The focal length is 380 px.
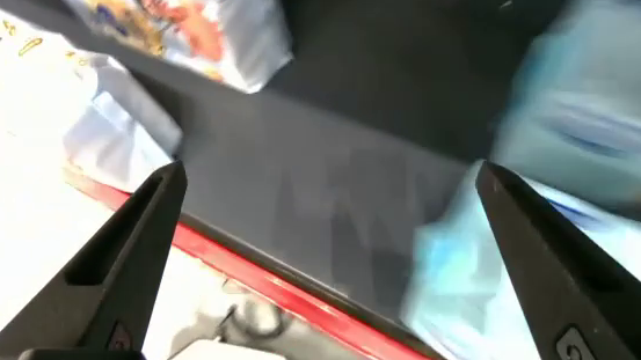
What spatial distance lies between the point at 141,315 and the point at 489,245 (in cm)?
15.4

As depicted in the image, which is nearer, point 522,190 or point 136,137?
point 522,190

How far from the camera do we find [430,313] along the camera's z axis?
17.4 centimetres

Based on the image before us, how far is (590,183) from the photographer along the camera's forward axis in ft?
0.76

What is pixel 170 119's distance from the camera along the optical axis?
13.09 inches

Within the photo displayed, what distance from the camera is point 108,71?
26.0 centimetres

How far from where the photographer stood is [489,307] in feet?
0.57

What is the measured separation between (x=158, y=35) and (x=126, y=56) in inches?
3.23

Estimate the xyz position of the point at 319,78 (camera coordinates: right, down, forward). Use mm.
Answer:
(-2, -93, 354)

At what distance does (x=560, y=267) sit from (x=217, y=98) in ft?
1.06

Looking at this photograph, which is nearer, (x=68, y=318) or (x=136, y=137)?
(x=68, y=318)

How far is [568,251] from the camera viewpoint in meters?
0.09

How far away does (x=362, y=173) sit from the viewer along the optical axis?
31.4cm

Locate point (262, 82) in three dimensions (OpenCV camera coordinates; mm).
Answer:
(-54, -90, 354)

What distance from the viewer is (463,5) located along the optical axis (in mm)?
370

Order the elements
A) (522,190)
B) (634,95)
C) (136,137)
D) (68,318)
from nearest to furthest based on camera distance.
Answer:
1. (68,318)
2. (522,190)
3. (634,95)
4. (136,137)

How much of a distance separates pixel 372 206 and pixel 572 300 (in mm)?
219

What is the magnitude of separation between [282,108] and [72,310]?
0.29m

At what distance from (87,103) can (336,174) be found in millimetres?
184

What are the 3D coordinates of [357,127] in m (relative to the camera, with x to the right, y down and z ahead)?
(0.031, -0.044, 0.332)

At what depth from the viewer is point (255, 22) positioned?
1.008 feet

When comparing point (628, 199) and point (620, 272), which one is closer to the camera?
point (620, 272)

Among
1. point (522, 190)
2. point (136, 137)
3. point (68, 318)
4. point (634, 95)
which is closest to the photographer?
point (68, 318)
